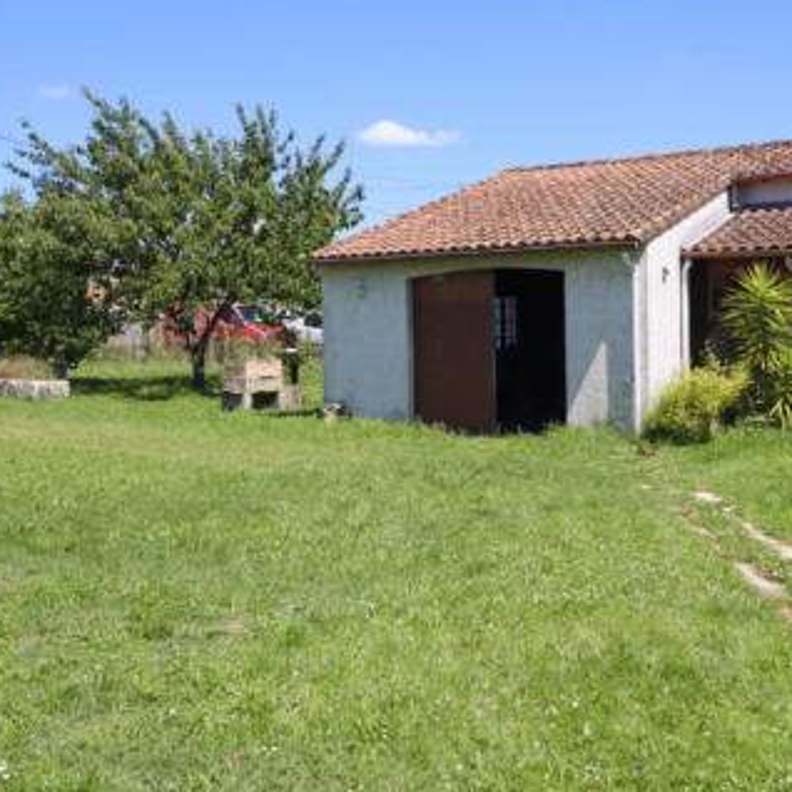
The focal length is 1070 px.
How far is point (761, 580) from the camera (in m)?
7.270
